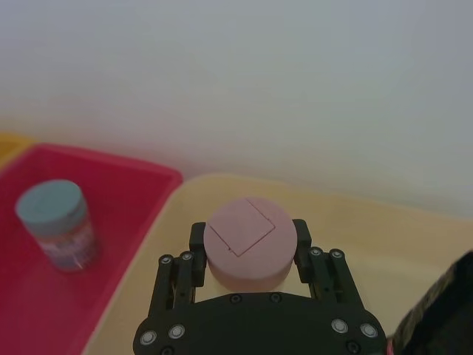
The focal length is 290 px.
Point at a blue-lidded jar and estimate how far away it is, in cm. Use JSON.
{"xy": [52, 210], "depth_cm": 23.7}
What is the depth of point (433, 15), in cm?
19.8
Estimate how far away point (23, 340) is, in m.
0.237
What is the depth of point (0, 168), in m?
0.287
